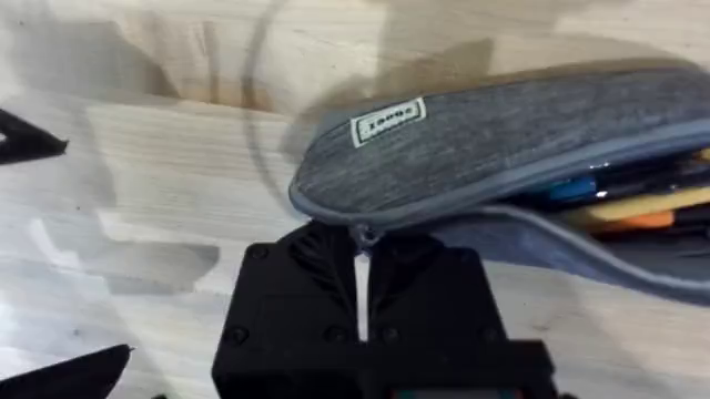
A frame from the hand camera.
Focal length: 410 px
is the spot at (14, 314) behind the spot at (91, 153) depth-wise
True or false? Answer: True.
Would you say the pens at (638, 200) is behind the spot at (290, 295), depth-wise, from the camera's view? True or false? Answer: True.
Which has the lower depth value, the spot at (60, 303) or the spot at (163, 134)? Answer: spot at (163, 134)
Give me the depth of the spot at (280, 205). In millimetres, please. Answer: 264
